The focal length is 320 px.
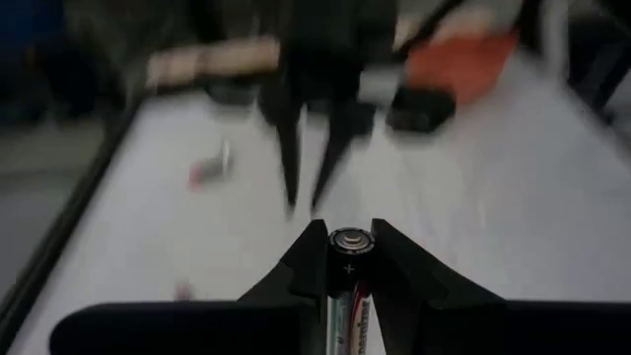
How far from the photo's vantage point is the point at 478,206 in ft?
1.223

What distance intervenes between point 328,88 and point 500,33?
46.1 cm

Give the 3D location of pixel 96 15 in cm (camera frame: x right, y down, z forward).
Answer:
(-201.6, -150.3, 287.3)

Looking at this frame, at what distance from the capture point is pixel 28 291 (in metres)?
0.360

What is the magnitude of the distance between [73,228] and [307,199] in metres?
0.322

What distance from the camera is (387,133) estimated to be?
478 millimetres

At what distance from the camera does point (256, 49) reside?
72.1 centimetres

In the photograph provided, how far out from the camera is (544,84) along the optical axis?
19.97 inches

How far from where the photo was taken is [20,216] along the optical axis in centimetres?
169.9

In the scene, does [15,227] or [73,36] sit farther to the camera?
[73,36]

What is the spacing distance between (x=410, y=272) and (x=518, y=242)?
33.2cm

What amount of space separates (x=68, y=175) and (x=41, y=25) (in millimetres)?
1498

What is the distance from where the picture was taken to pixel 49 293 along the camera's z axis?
0.367m

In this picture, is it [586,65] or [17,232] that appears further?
[17,232]

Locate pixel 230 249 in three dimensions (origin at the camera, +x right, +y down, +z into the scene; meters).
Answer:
(-0.103, 0.082, 0.377)

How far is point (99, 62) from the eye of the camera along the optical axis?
2126 millimetres

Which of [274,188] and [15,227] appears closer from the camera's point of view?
[274,188]
